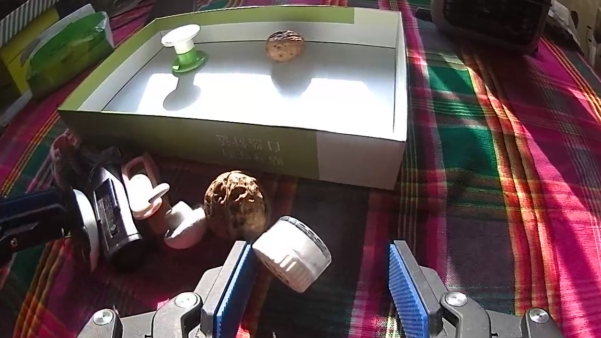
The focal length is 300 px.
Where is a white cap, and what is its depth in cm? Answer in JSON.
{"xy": [289, 248], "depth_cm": 10.4}
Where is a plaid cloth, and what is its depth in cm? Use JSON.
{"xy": [531, 193], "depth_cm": 13.8}
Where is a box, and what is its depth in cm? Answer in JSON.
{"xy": [326, 113], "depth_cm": 18.3}
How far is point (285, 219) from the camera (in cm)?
11.2
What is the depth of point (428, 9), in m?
0.282
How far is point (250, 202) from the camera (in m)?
0.117
